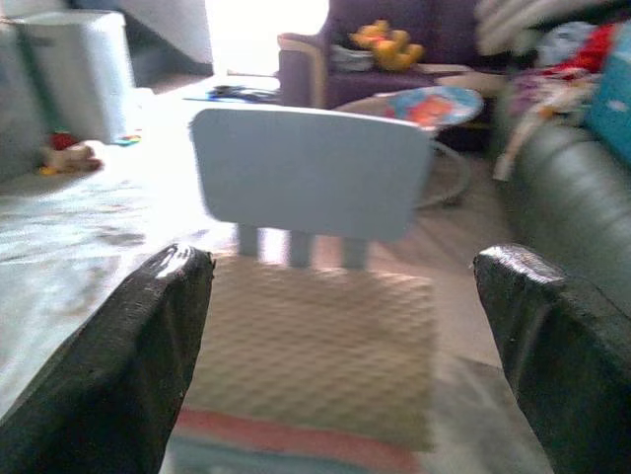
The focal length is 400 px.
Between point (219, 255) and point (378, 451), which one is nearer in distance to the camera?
point (378, 451)

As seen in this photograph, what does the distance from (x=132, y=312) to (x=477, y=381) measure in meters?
1.062

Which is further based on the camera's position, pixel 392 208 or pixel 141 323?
pixel 392 208

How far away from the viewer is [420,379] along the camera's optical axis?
502 mm

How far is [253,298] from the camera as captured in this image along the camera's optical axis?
601mm

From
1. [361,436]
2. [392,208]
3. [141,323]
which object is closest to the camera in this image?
[141,323]

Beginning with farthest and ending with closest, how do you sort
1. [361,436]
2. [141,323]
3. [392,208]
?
[392,208], [361,436], [141,323]

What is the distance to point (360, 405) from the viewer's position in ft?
1.571

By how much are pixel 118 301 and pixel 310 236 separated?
607mm

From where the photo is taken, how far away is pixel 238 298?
1.972 feet

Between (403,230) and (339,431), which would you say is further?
(403,230)

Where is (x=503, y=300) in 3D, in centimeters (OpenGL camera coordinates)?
(4.1, -1.5, -9.0)

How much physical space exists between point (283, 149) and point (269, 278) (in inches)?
7.95

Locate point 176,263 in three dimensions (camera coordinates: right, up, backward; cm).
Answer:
(-2.9, -0.7, -8.4)

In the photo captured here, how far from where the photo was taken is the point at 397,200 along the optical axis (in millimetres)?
616

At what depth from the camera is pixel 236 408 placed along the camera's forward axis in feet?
1.595

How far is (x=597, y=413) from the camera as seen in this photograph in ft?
0.211

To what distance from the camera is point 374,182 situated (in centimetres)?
61.1

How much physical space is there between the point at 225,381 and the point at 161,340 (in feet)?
1.537

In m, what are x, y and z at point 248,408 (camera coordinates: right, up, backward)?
(-0.082, -0.213, -0.484)

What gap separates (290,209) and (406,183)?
18.8 centimetres

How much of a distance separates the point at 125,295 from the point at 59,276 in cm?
140.2

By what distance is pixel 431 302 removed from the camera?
2.049 feet
